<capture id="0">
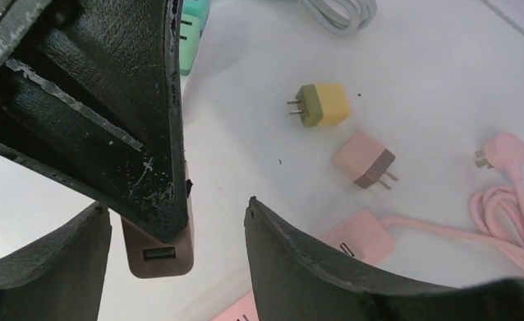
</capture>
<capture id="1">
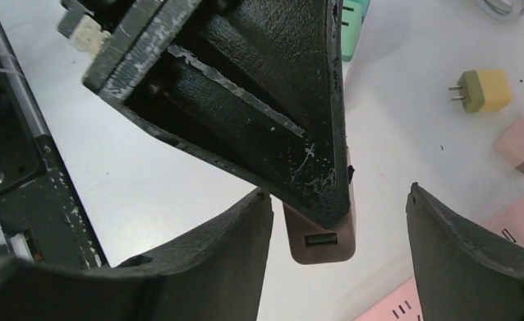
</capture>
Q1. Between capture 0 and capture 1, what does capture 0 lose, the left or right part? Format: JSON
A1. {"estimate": "left"}

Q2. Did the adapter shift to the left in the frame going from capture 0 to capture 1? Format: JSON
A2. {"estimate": "no"}

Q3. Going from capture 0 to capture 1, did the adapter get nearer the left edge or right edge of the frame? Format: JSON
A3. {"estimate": "right edge"}

